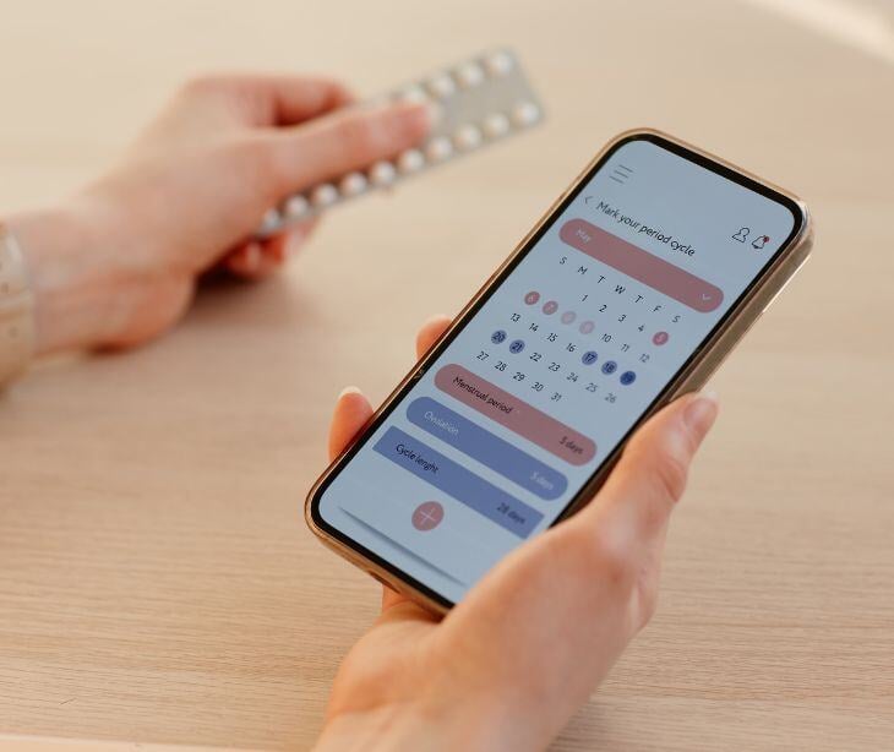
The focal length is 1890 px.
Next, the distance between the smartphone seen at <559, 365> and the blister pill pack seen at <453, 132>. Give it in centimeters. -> Just about 17.4 cm.
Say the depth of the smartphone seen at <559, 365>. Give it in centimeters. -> It's roughly 51.3 cm from the lens.
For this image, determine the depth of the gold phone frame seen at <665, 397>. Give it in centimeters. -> Close to 49.8 cm.
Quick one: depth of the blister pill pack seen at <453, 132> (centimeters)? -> 66.4 cm, roughly.
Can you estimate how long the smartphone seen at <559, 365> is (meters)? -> Probably 0.149 m.
